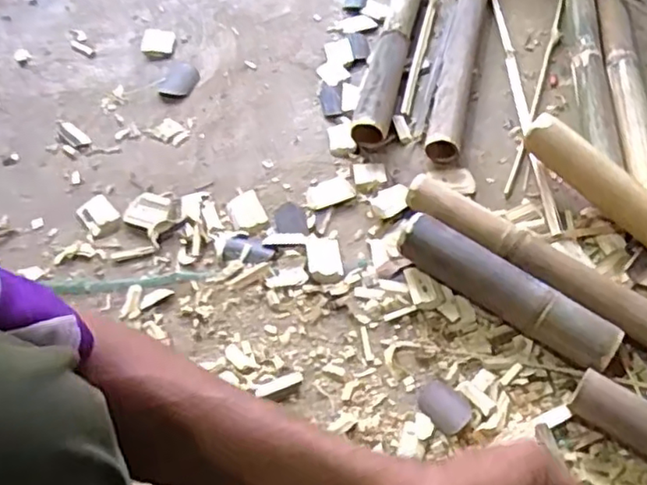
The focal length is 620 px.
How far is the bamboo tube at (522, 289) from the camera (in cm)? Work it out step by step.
Endpoints: (400, 227), (614, 356)
Real size: about 28.6 cm
Size in pixels = sqrt((614 - 400)^2 + (356 - 227)^2) = 250 px
Depth = focal length * real size / size in pixels = 620 * 28.6 / 250 = 70.9 cm
